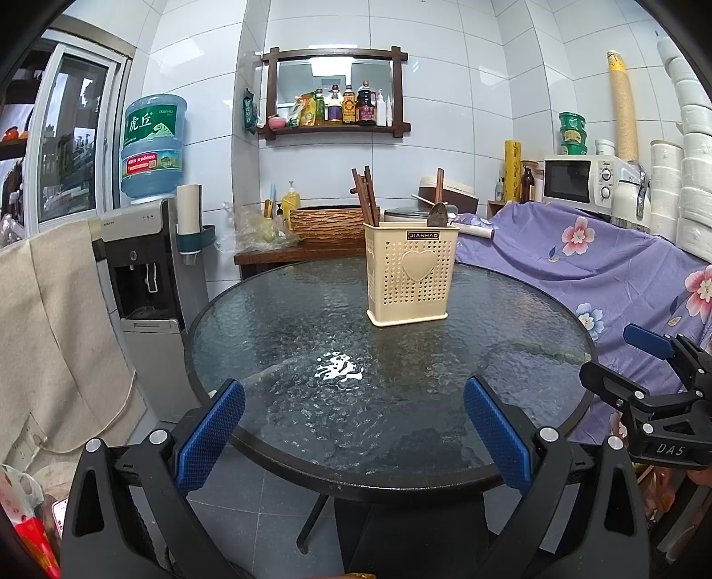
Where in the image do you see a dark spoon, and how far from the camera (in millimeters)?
(438, 213), 424 millimeters

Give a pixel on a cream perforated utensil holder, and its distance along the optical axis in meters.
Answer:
[411, 278], 0.413 meters

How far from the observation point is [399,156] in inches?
51.26

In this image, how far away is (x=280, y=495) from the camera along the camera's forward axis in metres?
0.771

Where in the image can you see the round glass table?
(276, 338)

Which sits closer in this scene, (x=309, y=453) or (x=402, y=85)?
(x=309, y=453)

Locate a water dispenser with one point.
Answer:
(147,263)

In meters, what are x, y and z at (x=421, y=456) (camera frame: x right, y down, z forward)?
(0.058, 0.138, 0.207)

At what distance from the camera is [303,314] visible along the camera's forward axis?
0.487 m

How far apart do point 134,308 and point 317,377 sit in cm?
95.6

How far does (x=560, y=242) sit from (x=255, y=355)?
1.101 m

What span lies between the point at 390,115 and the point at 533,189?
82.1 cm

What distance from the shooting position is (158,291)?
2.571 ft

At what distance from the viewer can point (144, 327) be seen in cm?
79.4

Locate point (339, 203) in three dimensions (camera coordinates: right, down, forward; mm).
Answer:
(-85, -503, 1371)

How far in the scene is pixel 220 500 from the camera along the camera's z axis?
70.6cm

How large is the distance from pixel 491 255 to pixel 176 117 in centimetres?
129.5

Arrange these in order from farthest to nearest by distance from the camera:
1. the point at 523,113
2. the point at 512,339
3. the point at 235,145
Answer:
the point at 523,113 → the point at 235,145 → the point at 512,339

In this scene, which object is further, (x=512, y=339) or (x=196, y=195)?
(x=196, y=195)

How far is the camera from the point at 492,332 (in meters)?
0.410

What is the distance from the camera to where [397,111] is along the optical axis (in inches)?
46.18

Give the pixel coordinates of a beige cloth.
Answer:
(48, 329)
